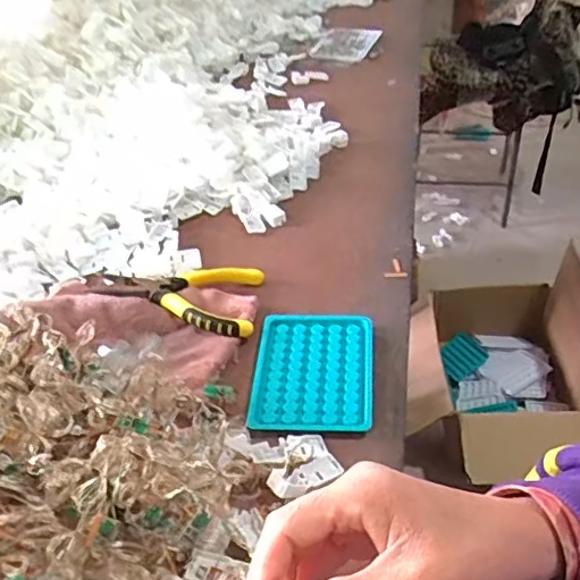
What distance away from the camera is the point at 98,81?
95.6cm

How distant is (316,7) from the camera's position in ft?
4.23

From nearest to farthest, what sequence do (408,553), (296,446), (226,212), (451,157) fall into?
(408,553) → (296,446) → (226,212) → (451,157)

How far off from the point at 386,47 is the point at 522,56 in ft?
2.35

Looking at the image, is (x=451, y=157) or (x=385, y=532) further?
(x=451, y=157)

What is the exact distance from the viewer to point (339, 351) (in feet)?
1.79

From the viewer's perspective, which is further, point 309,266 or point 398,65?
point 398,65

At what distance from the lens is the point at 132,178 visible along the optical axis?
2.507 feet

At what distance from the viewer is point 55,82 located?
0.92 metres

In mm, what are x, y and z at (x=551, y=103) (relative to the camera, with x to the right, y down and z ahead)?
(735, -515, 1847)

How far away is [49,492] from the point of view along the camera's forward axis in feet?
1.21

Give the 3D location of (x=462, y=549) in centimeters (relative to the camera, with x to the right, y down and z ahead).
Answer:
(6.9, 10.3, 24.1)

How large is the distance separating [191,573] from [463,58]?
1.69 m

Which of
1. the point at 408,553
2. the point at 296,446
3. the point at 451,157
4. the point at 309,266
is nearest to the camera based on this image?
the point at 408,553

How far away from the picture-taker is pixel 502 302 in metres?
1.48

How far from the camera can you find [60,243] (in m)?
0.70

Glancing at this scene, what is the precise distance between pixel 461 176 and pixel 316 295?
6.219 feet

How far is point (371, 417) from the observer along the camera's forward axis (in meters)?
0.48

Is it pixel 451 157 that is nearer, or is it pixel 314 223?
pixel 314 223

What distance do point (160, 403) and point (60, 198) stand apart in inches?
14.45

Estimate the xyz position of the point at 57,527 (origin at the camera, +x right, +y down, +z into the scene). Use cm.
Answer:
(-13.6, 13.9, 36.6)

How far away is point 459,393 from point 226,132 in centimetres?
85.0

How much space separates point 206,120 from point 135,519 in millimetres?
578
